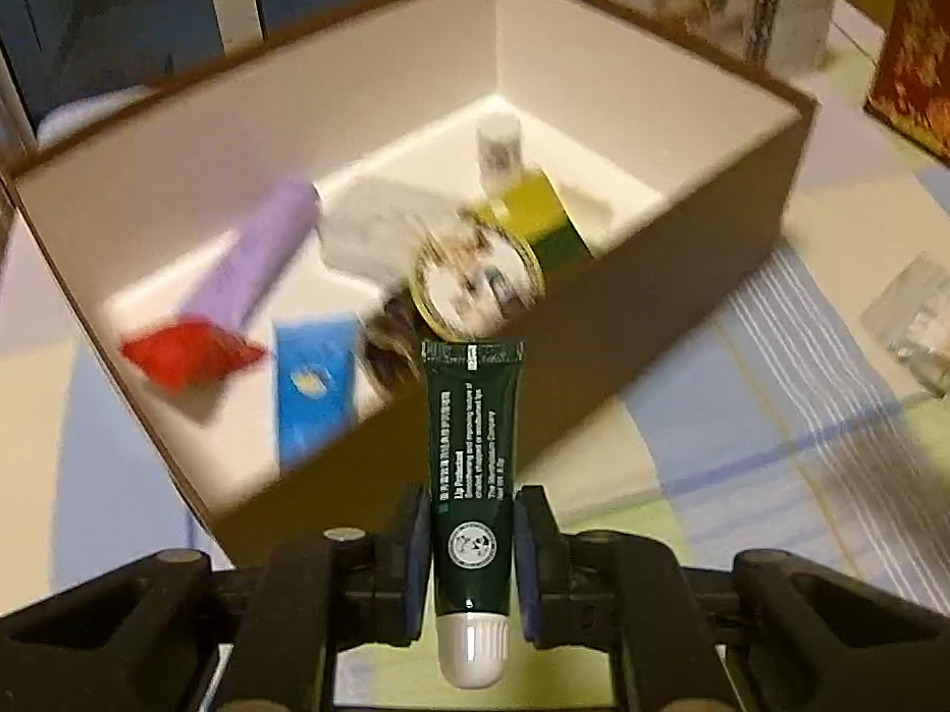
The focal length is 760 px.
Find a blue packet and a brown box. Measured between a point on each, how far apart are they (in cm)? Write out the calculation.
Blue packet: pixel (311, 392), depth ≈ 35.5 cm
Brown box: pixel (596, 321), depth ≈ 29.5 cm
Gap across the image ≈ 13.0 cm
Depth gap = 35.5 − 29.5 = 6.0 cm
Total distance = √(gap across the image² + depth gap²) = √(13.0² + 6.0²) = 14.3 cm
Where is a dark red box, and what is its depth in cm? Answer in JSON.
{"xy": [947, 61], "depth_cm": 44.4}
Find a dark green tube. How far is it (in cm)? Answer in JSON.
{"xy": [471, 474], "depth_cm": 13.2}
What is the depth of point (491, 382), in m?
0.133
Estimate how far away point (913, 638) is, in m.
0.070
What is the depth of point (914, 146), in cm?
50.7
